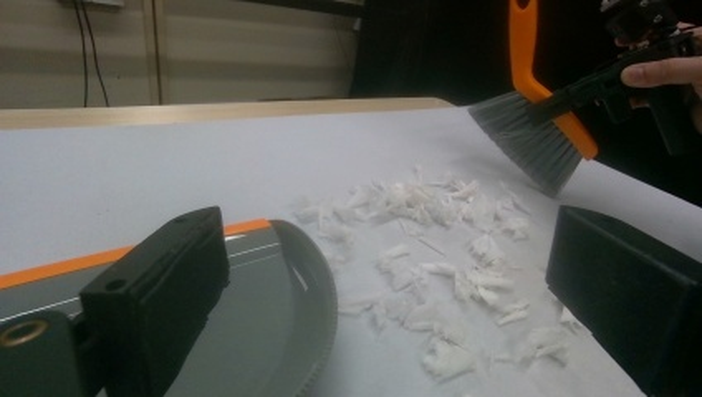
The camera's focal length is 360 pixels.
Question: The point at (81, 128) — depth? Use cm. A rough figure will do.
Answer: 33 cm

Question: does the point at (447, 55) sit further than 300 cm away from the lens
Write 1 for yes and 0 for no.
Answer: 0

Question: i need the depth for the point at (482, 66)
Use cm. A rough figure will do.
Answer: 125 cm

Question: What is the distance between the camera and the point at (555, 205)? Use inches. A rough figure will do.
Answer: 16 in

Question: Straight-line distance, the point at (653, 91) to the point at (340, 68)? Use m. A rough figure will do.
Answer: 1.53 m

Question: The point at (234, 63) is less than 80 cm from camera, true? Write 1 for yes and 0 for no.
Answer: 0

